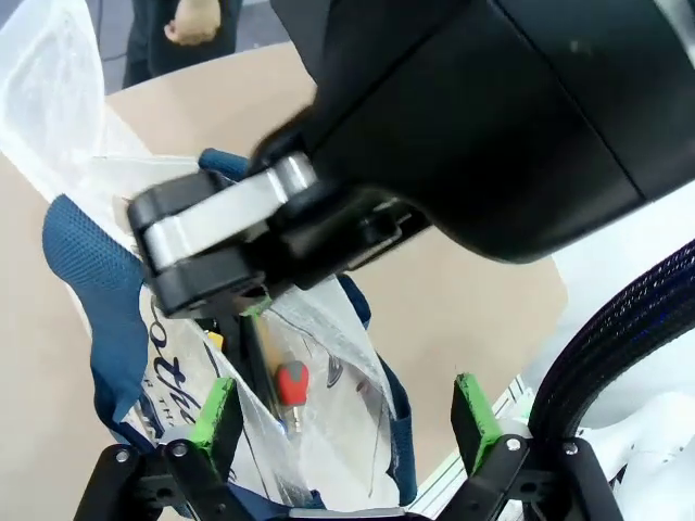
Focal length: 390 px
Prompt: Looking at this photo, what's the depth of pixel (506,292)?
Response: Approximately 60.1 cm.

Prompt: Using depth, how far is pixel (240,105) from pixel (506,292)?
Response: Approximately 47.9 cm.

Prompt: Could you estimate how far pixel (414,168) is from the camera?
Response: Approximately 5.4 cm.

Prompt: Could you estimate how much farther pixel (489,378) is from the camera than pixel (357,174)?
Response: Approximately 49.5 cm.

Prompt: Tell me how far into the scene pixel (240,105) sits, measured from the camera.
Response: Approximately 42.7 cm.

Prompt: Determine the distance from pixel (357,174) to pixel (414,168).
Response: Approximately 0.9 cm.

Prompt: From where this photo was taken, how far away is pixel (628,503)?
Response: Approximately 44.4 cm.

Prompt: Estimate the camera's range to pixel (526,315).
Response: Approximately 61.8 cm.

